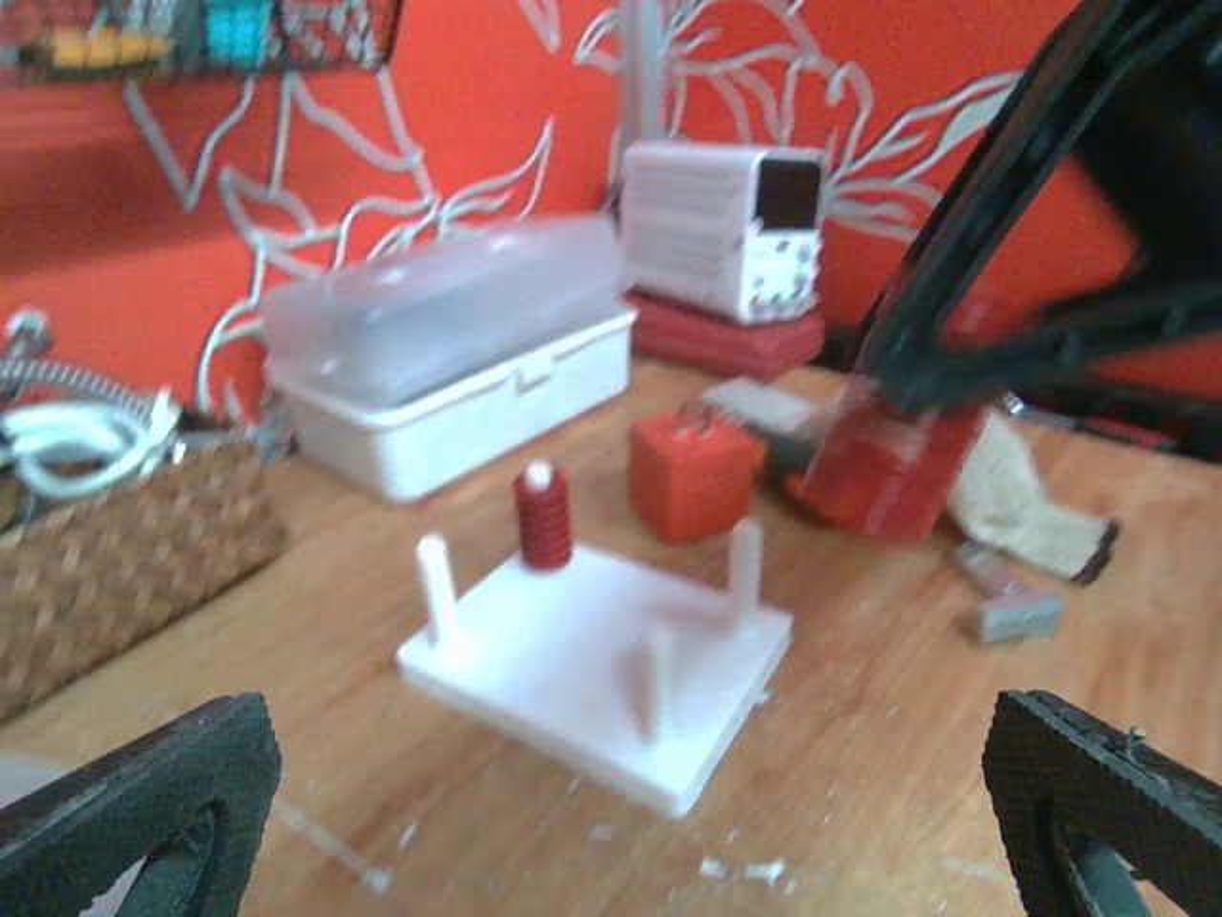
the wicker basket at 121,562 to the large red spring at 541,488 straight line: 21 cm
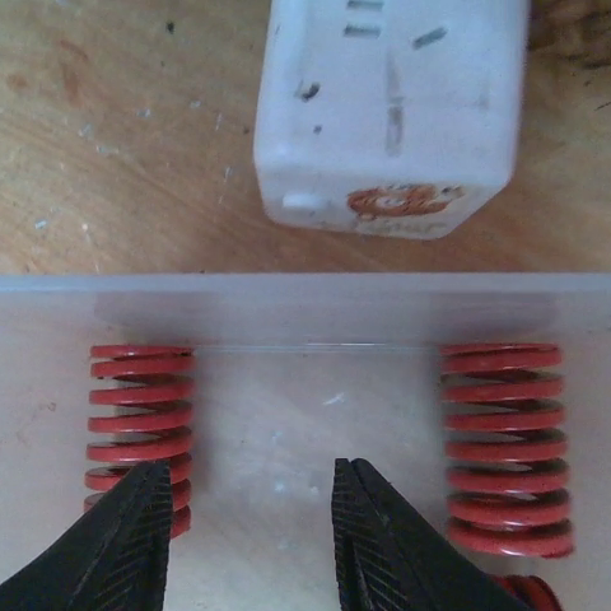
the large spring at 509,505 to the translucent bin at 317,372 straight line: 6 cm
